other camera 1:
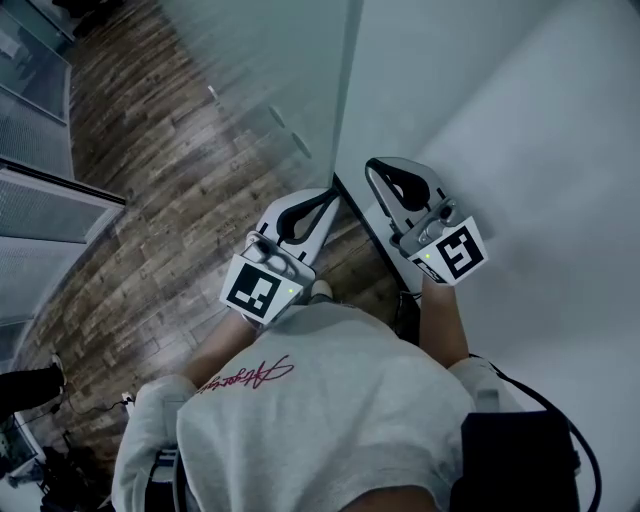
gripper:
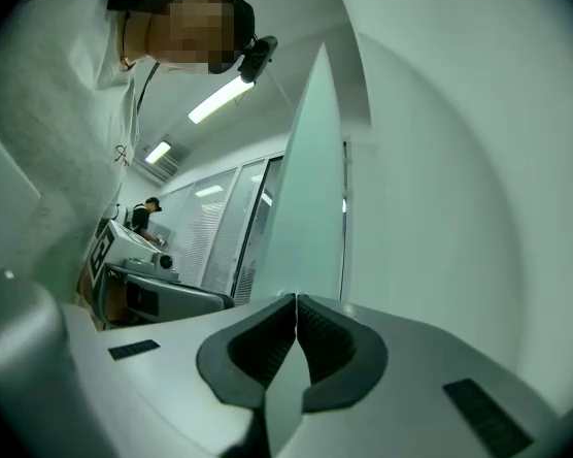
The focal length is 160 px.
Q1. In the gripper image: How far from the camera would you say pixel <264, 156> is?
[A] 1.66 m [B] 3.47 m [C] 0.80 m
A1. A

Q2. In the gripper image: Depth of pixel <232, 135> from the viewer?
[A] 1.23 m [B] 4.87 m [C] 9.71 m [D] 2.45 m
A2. D

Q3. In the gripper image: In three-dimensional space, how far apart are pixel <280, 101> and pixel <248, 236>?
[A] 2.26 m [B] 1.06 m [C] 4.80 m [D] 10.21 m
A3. A

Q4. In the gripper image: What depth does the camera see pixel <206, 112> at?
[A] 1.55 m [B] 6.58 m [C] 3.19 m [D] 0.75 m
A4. A

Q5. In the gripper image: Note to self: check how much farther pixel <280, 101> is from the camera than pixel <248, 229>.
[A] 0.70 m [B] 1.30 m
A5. A

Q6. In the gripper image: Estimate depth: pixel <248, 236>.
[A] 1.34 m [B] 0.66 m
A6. A

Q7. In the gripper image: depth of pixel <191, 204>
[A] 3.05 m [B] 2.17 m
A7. B

